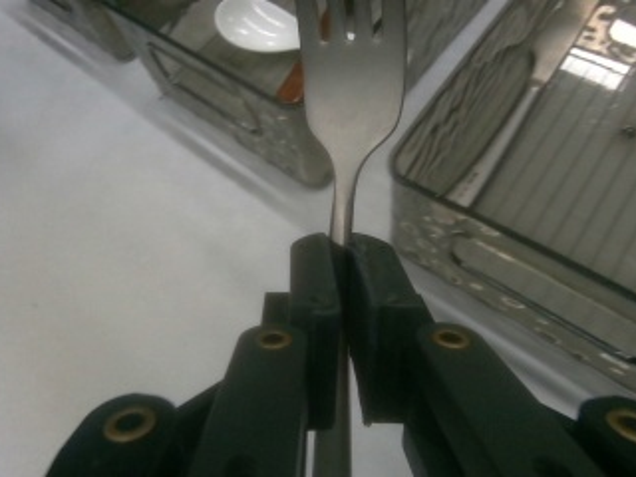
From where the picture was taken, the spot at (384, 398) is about 2.8 in away.
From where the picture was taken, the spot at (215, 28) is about 12.3 in away.
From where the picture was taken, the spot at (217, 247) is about 9.8 in away.
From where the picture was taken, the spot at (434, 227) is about 7.1 in away.
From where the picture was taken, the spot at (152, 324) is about 9.3 in away.
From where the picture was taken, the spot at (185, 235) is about 10.1 in away.
